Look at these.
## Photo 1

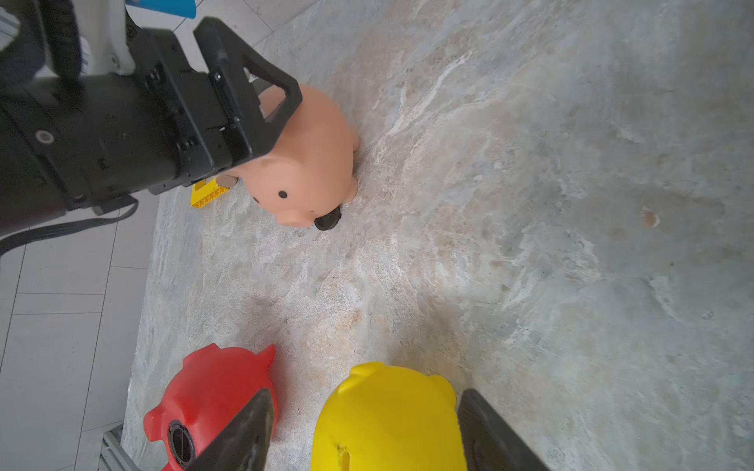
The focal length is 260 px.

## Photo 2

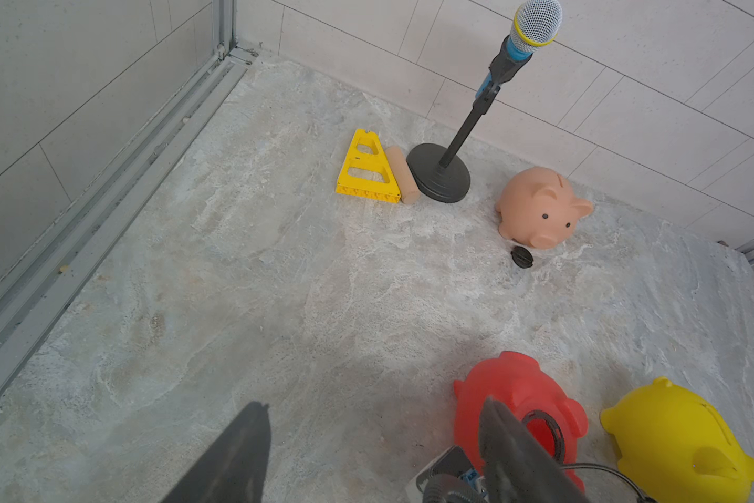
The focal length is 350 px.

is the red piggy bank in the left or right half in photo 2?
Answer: right
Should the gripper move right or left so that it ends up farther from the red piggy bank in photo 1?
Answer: right
